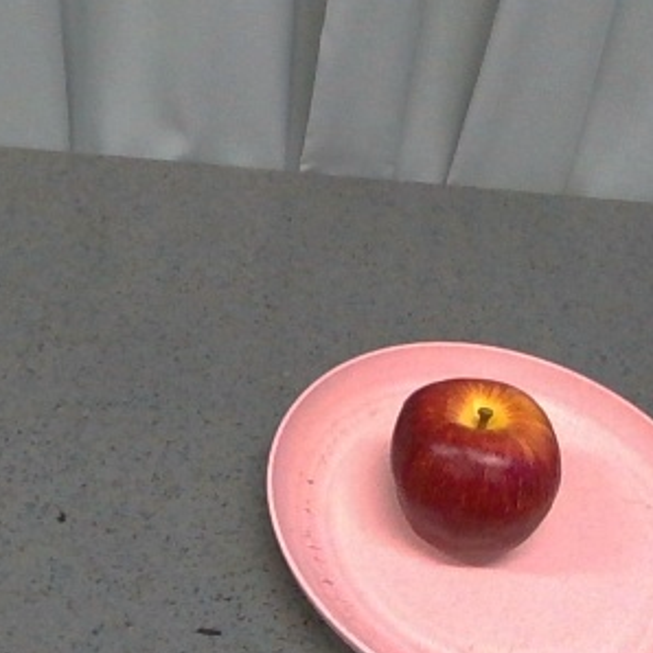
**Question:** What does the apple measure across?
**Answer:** 73 mm

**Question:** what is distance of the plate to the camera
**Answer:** 394 mm

